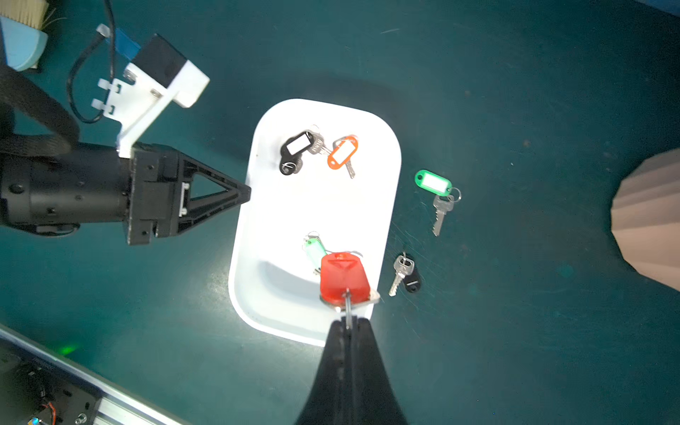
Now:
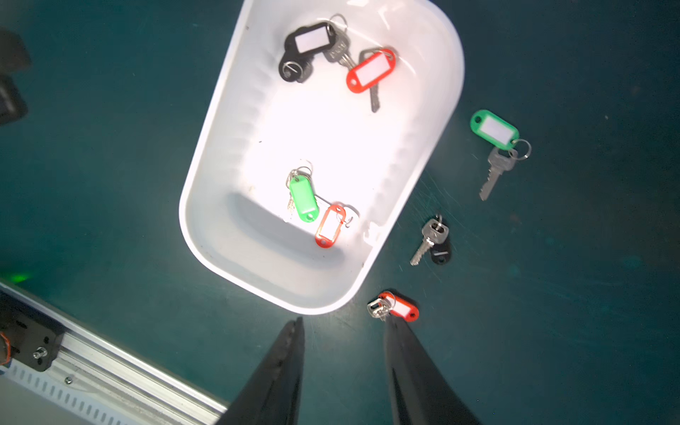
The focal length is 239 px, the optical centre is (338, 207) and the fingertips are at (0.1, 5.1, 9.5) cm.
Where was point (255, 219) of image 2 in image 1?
[277, 279]
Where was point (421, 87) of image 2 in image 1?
[378, 156]
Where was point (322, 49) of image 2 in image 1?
[306, 148]
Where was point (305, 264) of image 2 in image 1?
[319, 308]
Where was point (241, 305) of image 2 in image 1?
[253, 350]
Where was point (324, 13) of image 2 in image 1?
[303, 126]
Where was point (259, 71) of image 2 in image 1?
[267, 175]
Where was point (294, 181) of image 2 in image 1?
[307, 244]
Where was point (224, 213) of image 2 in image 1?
[258, 280]
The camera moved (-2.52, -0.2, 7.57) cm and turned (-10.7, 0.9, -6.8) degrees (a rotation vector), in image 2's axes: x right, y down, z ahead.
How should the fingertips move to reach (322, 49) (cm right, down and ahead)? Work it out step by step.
In image 1: (306, 148)
Lens distortion: small, but non-square pixels can throw off triangulation
Depth ~ 21.7 cm
Right of the camera ~ -1.5 cm
Down from the camera ~ -13.4 cm
Offset = (right, down, depth) - fingertips = (-1.5, -13.4, 21.7) - (0.1, 5.1, 9.5) = (-1.6, -18.5, 12.2) cm
Between the fingers? no
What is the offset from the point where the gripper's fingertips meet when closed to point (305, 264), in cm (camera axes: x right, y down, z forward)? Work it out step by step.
In image 1: (319, 308)
Lens distortion: small
Without the rotation = (319, 308) rotated by (10.7, -0.9, 6.8) degrees = (308, 256)
Parallax in y = 256 - 264 = -8 px, too small to triangulate
Depth ~ 25.7 cm
Right of the camera ~ -3.6 cm
Down from the camera ~ 5.8 cm
Offset = (right, down, depth) - fingertips = (-3.6, 5.8, 25.7) - (0.1, 5.1, 9.5) = (-3.7, 0.7, 16.2) cm
Between the fingers? no
